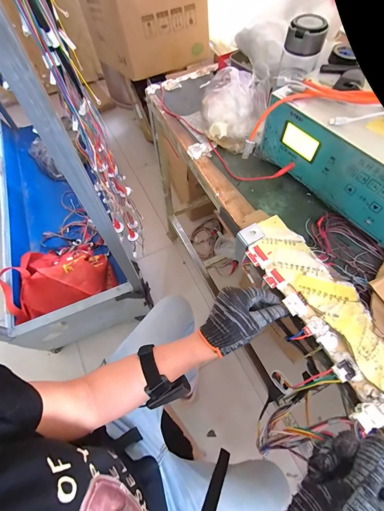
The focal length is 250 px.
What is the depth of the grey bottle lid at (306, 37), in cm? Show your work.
Edge pixels: (286, 35), (326, 35)
True size ≈ 7.4 cm
Size in the image = 326 − 286 = 40 px
Depth = focal length × true size / size in the image = 250 × 7.4 / 40 = 46.2 cm
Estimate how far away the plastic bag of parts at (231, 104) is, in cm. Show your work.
Edge pixels: (247, 72), (222, 147)
True size ≈ 17.0 cm
Size in the image = √((247 − 222)² + (147 − 72)²) = 79 px
Depth = focal length × true size / size in the image = 250 × 17.0 / 79 = 53.8 cm
